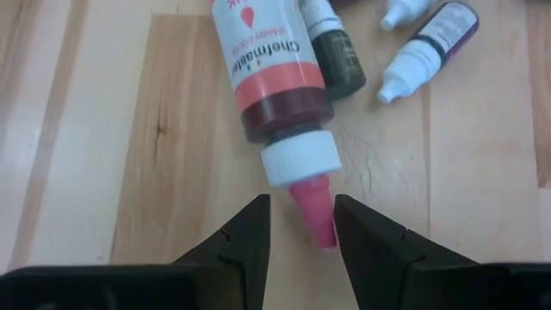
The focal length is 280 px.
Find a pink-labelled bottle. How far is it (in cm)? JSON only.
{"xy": [276, 78], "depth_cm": 9.2}
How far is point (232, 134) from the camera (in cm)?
12.5
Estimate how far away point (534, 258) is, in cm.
11.1
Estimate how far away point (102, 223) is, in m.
0.122
